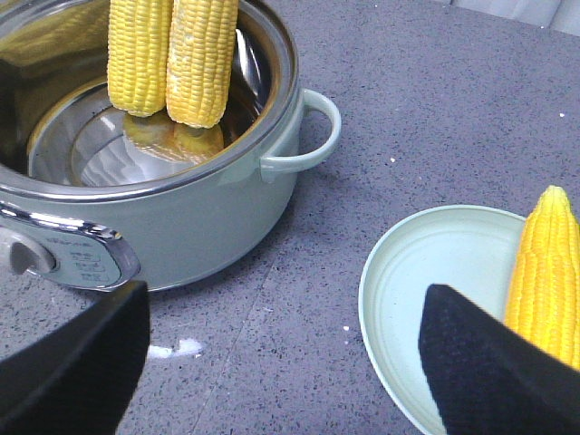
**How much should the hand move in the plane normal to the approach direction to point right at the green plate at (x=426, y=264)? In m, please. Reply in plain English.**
In the tool frame, pointing the fingers straight at the green plate at (x=426, y=264) calls for a shift of 0.112 m to the right and 0.106 m down.

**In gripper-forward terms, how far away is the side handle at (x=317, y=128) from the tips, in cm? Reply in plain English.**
The along-axis distance from the fingertips to the side handle at (x=317, y=128) works out to 36.0 cm.

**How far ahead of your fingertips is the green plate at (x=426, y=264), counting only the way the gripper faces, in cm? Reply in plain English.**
The approach depth from the fingertips to the green plate at (x=426, y=264) is about 22.0 cm.

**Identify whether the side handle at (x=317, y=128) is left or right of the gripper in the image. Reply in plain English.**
The lateral correction needed for the side handle at (x=317, y=128) is to the right.

